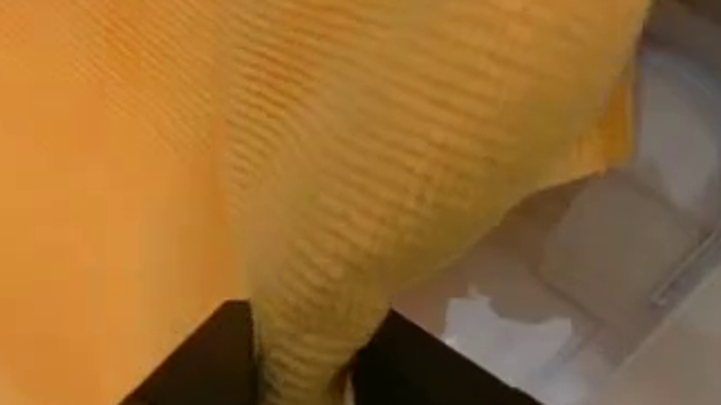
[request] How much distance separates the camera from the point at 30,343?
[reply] 18.0 centimetres
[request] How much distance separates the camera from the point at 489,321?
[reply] 17.1 centimetres
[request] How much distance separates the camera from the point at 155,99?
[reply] 16.2 centimetres
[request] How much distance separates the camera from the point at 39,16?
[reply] 17.0 centimetres
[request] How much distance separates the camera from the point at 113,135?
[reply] 16.8 centimetres
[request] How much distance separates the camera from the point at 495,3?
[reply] 8.0 centimetres
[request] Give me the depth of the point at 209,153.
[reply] 15.9 centimetres
